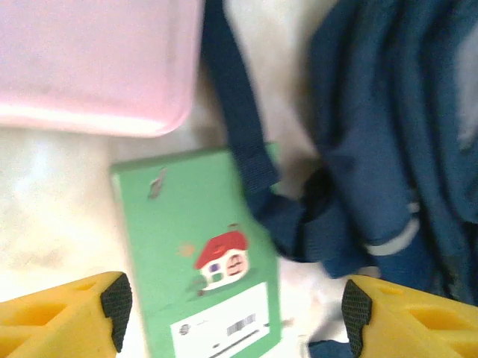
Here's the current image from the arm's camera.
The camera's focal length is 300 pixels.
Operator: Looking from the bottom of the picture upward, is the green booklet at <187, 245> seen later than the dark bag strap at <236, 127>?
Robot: no
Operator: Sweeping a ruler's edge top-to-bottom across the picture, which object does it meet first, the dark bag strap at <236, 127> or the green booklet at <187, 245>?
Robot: the dark bag strap
